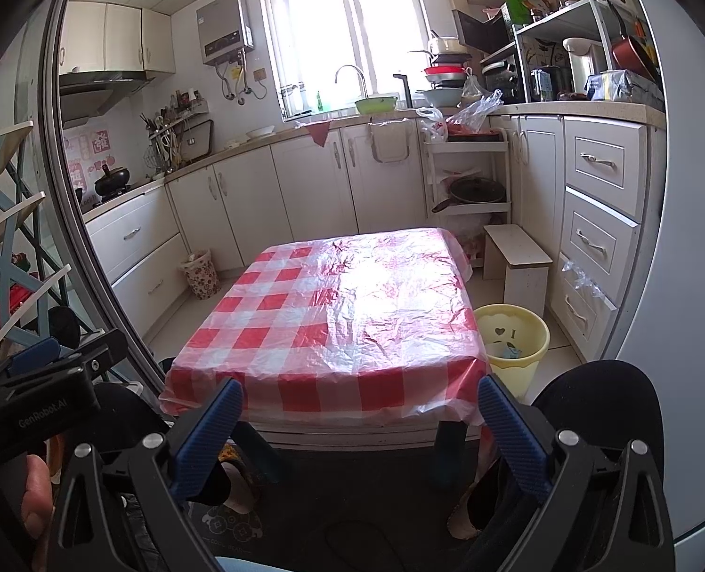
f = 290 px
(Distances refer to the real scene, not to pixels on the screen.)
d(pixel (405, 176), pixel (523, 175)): 587 mm
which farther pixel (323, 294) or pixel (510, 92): pixel (510, 92)
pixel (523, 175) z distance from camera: 952 mm
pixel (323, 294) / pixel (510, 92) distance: 1405 mm
